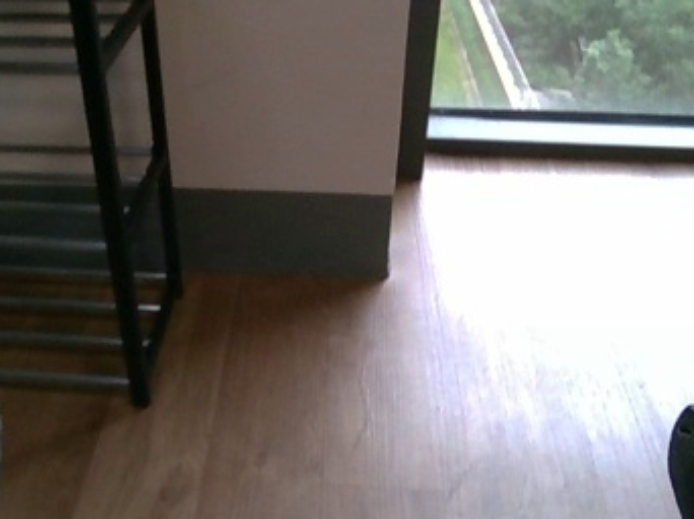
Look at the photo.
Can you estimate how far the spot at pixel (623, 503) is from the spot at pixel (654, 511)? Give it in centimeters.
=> 2.5
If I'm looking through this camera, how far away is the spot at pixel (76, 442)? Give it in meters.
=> 0.752
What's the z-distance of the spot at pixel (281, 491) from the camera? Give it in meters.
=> 0.718
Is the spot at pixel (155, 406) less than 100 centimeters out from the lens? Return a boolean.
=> True
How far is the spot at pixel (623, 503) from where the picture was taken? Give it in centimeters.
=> 73.2
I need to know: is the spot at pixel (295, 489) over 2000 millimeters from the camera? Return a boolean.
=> False
